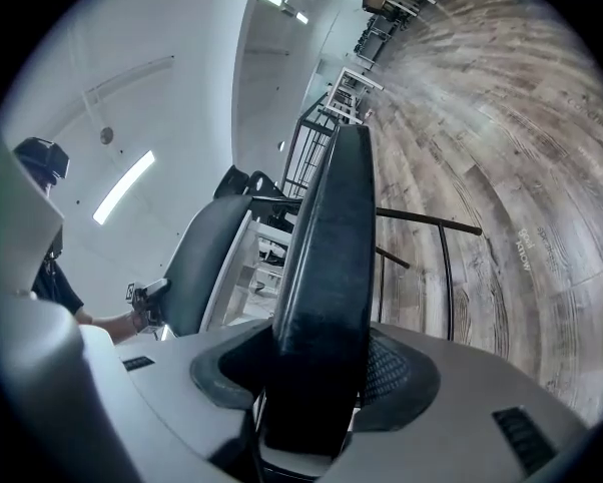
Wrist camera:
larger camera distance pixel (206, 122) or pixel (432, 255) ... Pixel (206, 122).
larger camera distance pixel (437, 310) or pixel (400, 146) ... Pixel (400, 146).
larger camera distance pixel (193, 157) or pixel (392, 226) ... Pixel (193, 157).
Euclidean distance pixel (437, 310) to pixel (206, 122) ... 154.4 in.
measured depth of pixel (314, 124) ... 83.3 in.
